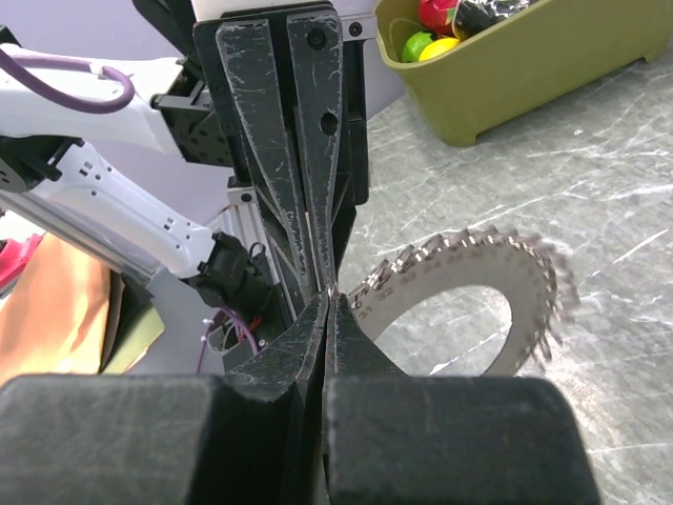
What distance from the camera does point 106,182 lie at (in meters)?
0.461

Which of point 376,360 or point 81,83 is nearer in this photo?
point 376,360

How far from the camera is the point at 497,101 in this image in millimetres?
565

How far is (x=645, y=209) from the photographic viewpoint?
445 millimetres

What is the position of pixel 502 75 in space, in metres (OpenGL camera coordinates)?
(0.204, 0.226, -0.530)

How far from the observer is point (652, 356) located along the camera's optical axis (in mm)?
370

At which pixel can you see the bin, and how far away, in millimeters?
[526,74], 533 millimeters

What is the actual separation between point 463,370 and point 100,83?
0.429 m

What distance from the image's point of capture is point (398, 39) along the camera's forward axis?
0.695m

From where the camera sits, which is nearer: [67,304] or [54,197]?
[54,197]

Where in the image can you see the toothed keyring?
(478,278)

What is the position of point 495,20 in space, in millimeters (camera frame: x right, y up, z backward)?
(187, 284, -506)

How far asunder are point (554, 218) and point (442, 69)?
22.9 cm

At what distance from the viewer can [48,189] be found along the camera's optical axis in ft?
1.398

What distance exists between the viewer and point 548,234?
487 mm

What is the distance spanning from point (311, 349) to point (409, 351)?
420 mm

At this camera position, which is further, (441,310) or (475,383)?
(441,310)

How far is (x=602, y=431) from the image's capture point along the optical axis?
0.358 meters

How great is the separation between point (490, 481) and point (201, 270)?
0.548 m
